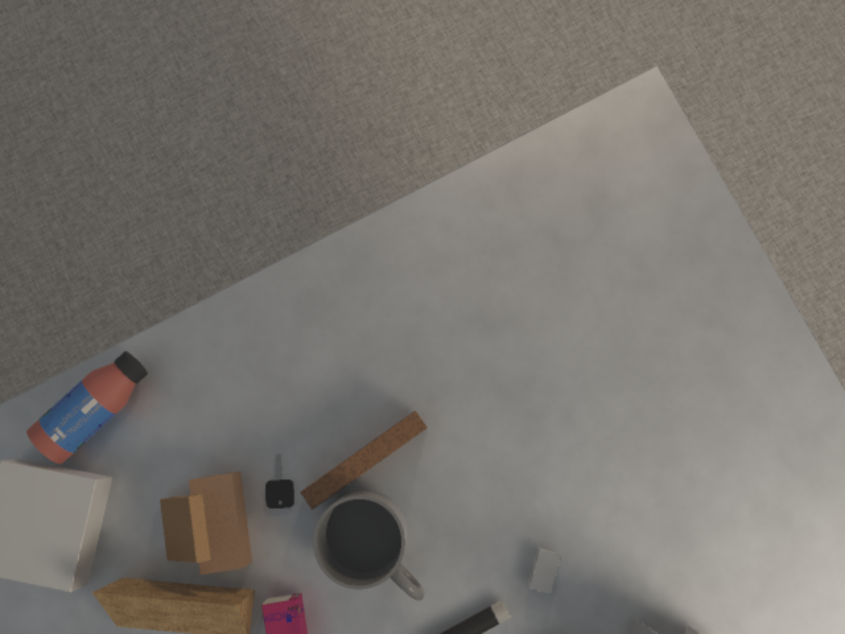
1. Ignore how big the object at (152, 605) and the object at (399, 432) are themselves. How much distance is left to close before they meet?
Around 9.6 centimeters
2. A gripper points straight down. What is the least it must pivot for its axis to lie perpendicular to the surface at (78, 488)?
Around 0 deg
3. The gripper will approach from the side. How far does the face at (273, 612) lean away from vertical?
Around 90 deg
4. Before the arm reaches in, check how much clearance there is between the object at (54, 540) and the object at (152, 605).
Around 3.0 centimeters
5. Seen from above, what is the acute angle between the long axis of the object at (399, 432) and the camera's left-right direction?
Around 35 deg
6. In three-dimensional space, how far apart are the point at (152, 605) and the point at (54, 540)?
Around 11.0 centimeters
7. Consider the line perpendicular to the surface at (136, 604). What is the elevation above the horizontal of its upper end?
Around 28 deg
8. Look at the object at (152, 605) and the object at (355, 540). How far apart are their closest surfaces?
Around 7.6 centimeters
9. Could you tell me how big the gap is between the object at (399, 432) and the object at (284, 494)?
Around 1.2 centimeters
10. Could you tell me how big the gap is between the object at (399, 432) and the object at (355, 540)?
Around 0.6 centimeters
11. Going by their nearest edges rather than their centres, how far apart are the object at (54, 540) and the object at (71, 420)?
Around 0.5 centimeters
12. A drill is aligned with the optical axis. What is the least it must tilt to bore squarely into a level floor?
Around 7 deg
